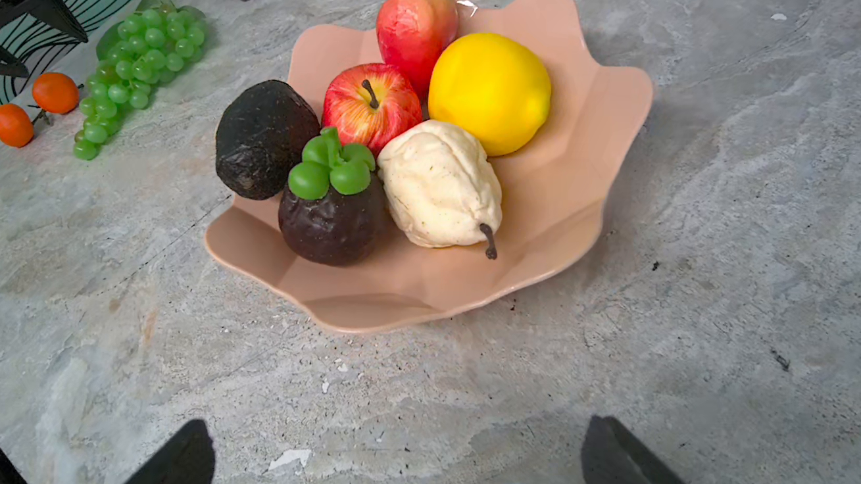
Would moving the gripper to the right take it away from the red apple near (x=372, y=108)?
Yep.

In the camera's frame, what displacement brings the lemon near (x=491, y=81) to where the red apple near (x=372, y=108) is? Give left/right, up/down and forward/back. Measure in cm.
Left 6.6 centimeters, down 1.2 centimeters, forward 1.3 centimeters.

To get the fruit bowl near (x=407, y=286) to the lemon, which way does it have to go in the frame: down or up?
Up.

